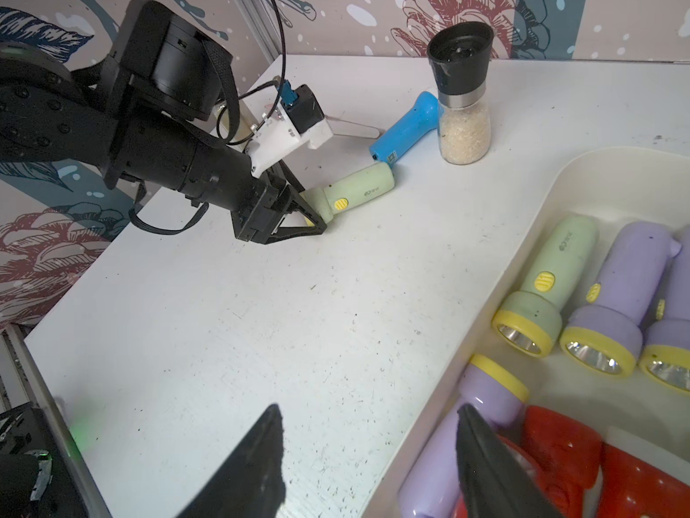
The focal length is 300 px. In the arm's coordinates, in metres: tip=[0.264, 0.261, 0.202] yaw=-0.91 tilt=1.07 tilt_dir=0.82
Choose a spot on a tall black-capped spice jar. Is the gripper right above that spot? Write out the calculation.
Tall black-capped spice jar: at (462, 100)
Where the gripper would land: (430, 444)
Offset right in the image ≈ 0.071 m
Offset up in the image ≈ 0.285 m
Image right, in the arm's axes = (cos(yaw), sin(yaw)) = (cos(-0.91), sin(-0.91)) = (0.614, -0.790)
Image up, in the arm's axes = (-sin(yaw), cos(yaw)) = (0.790, 0.614)
Move = offset right * image right + offset up * image up = 0.071 * (0.614, -0.790) + 0.285 * (0.790, 0.614) = (0.269, 0.119) m
New position = tip + move = (0.264, 0.261) + (0.269, 0.119) = (0.533, 0.380) m
Length of the move = sqrt(0.269^2 + 0.119^2) = 0.294 m
Lined up (within 0.02 m)? 0.294 >= 0.02, so no
